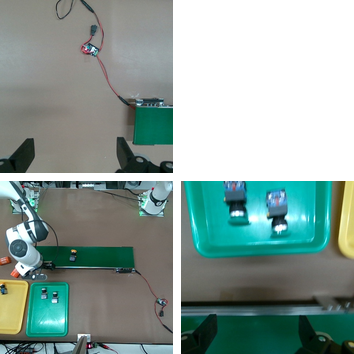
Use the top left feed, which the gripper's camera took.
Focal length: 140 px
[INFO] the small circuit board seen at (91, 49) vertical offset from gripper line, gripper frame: 7.0 inches up
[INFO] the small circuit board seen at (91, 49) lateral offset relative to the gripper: 1.3 inches to the right
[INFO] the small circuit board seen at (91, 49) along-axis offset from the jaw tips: 15.7 inches
